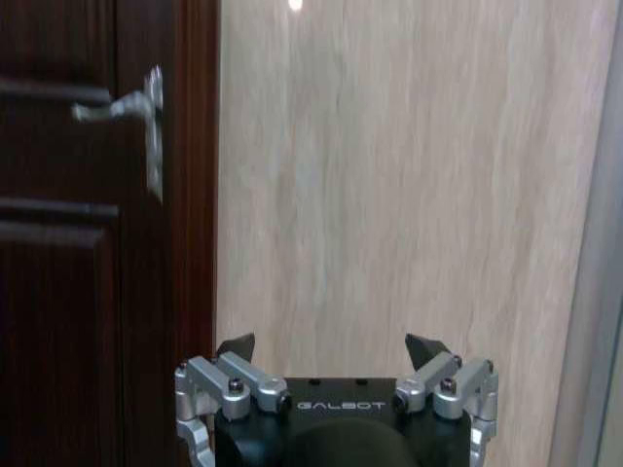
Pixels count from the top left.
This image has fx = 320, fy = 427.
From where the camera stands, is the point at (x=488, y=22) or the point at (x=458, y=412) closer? Weighing the point at (x=488, y=22) against the point at (x=458, y=412) for camera distance, the nearer is the point at (x=458, y=412).
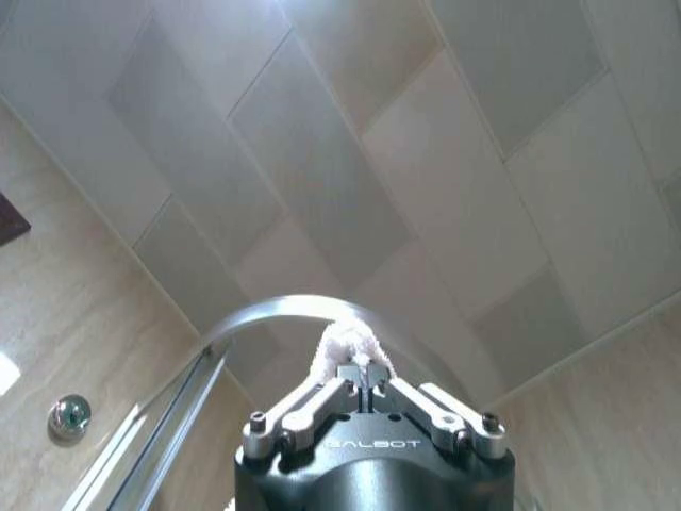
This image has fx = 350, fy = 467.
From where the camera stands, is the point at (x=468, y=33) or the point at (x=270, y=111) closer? Weighing the point at (x=468, y=33) against the point at (x=270, y=111) for camera distance, the nearer is the point at (x=468, y=33).
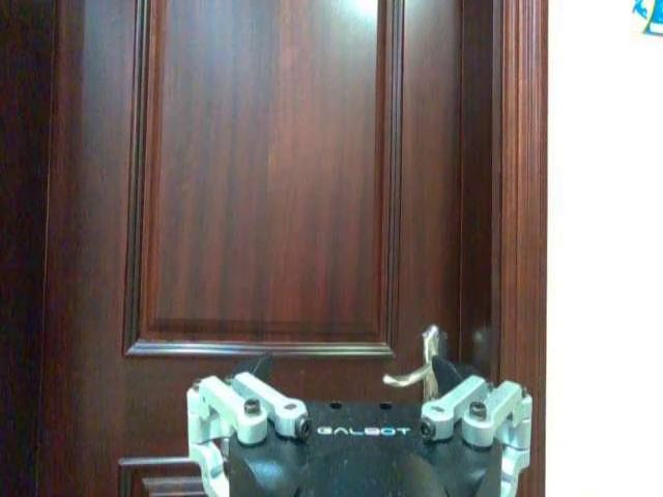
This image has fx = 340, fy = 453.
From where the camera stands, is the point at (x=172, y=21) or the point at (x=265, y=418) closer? Weighing the point at (x=172, y=21) against the point at (x=265, y=418) for camera distance, the nearer is the point at (x=265, y=418).
